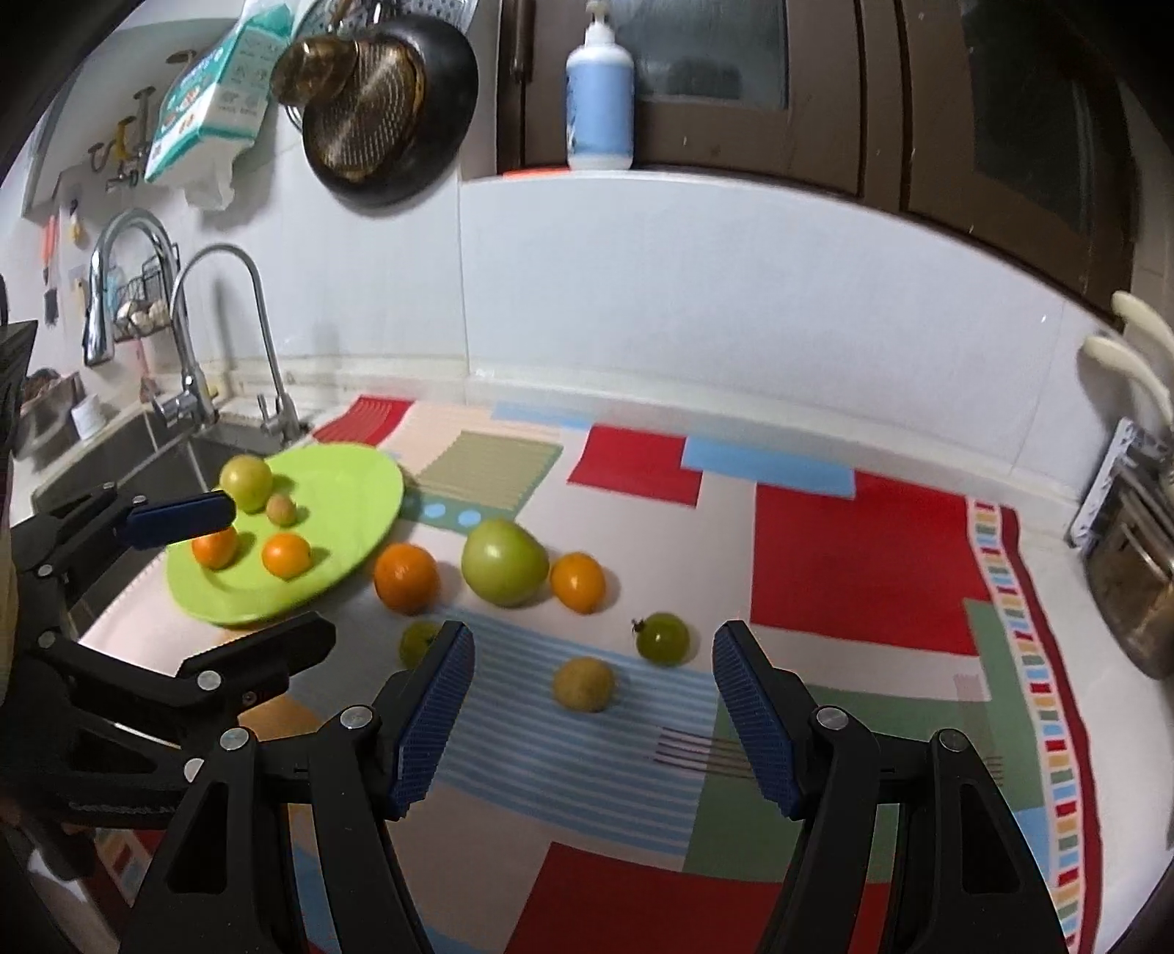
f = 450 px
If the rule is 'grab the curved faucet unless it is closer to the camera than the tan fruit seen at (584, 685)', should the curved faucet be grabbed?
Yes.
For someone standing across from the camera and looking straight back at it, is the big green tomato seen at (505, 562) to the right or left of the curved faucet?
Left.
The arm nudges the curved faucet directly toward the big green tomato seen at (505, 562). In which image direction does the curved faucet move, left or right?
Right.
Trimming the image upward from its lower edge, which of the curved faucet or the tan fruit seen at (584, 685) is the last to be trimmed off?
The curved faucet.
If a hook dragged the lime green plate seen at (345, 478) horizontally until it lined up with the picture's centre, would it move right or left?
Right.
